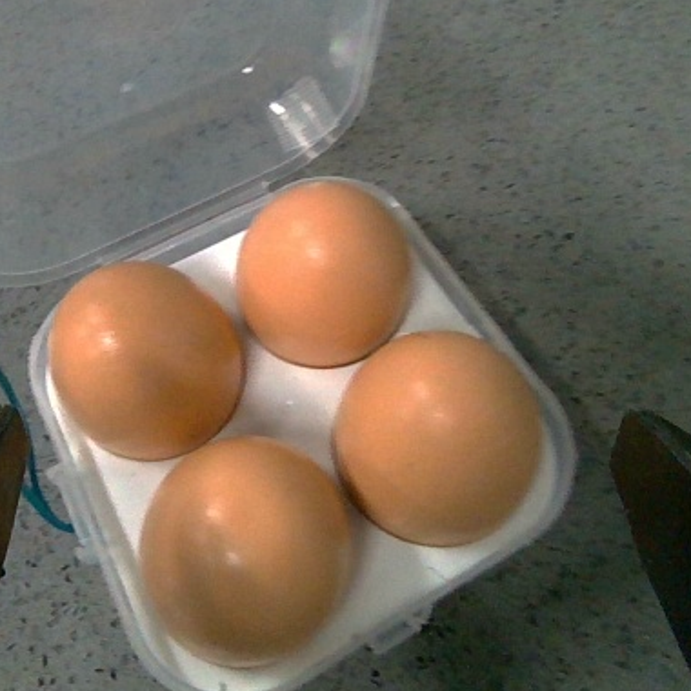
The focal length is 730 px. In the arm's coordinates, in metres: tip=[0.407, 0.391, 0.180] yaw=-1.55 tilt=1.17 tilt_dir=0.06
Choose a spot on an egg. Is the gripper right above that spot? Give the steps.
Egg: at (439, 420)
Where the gripper would land: (307, 511)
Error right in the image ≈ 0.024 m
Error up in the image ≈ 0.015 m
Image right, in the arm's axes = (cos(yaw), sin(yaw)) = (cos(-1.55), sin(-1.55)) = (0.021, -1.000)
Image up, in the arm's axes = (-sin(yaw), cos(yaw)) = (1.000, 0.021)
Move = error right × image right + error up × image up = 0.024 × (0.021, -1.000) + 0.015 × (1.000, 0.021) = (0.016, -0.024) m
Target = tip + move = (0.407, 0.391) + (0.016, -0.024) = (0.423, 0.367) m
Length of the move = √(0.016² + (-0.024)²) = 0.029 m
Lined up (within 0.02 m)? 0.029 ≥ 0.02, so no
